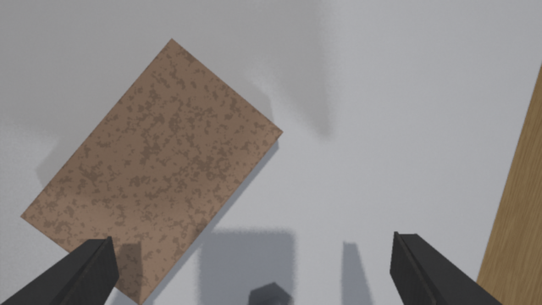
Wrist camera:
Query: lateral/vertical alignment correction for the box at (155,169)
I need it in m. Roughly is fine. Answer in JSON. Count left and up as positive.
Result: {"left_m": 0.04, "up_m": 0.01}
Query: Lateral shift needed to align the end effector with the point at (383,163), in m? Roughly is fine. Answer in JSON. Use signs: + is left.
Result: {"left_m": -0.06}
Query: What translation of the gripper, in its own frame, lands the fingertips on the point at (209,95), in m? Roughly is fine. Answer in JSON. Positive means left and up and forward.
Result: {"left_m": 0.02, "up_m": 0.04, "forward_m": 0.05}
